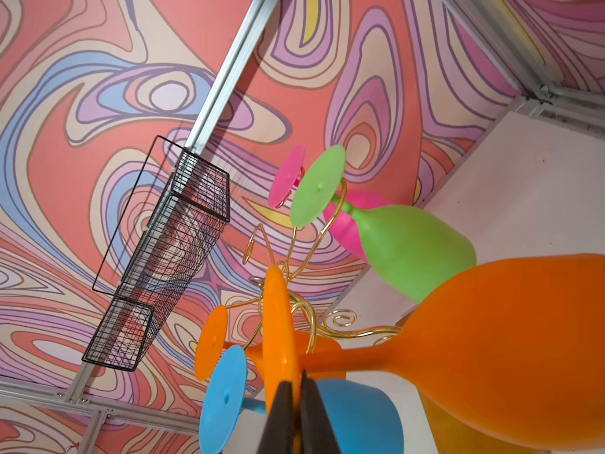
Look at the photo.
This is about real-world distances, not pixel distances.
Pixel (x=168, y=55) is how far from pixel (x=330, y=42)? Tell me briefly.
Roughly 10.4 in in a straight line.
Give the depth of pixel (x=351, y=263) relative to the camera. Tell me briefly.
Its depth is about 28.6 in.
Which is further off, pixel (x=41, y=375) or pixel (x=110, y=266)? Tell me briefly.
Pixel (x=41, y=375), by depth.
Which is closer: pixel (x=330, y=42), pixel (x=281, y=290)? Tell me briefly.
It looks like pixel (x=281, y=290) is nearer.
